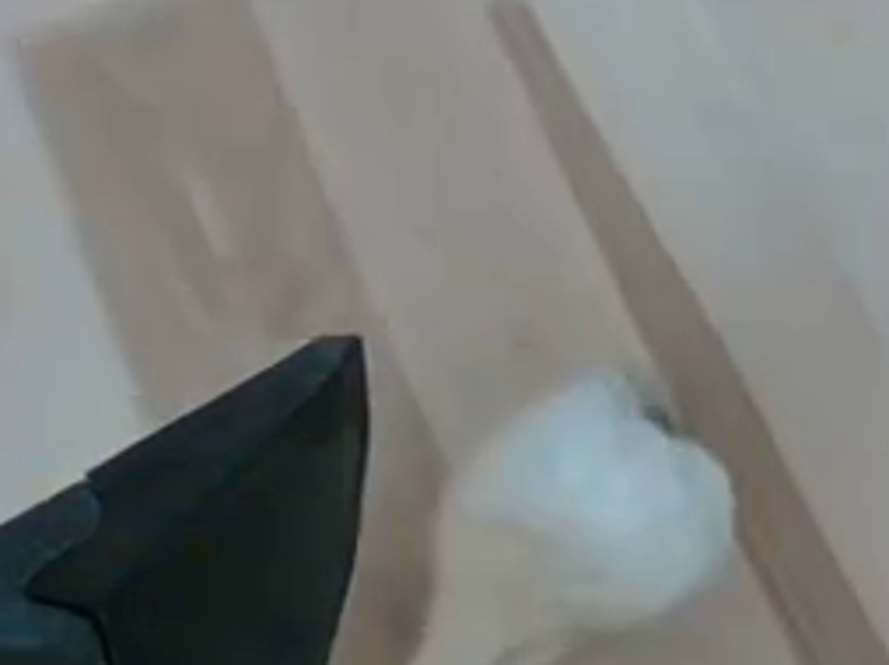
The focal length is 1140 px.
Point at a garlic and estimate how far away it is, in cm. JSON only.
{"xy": [586, 533], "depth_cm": 17.1}
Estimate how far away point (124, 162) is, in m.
0.216
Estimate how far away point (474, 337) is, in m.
0.213
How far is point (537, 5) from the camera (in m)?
0.234
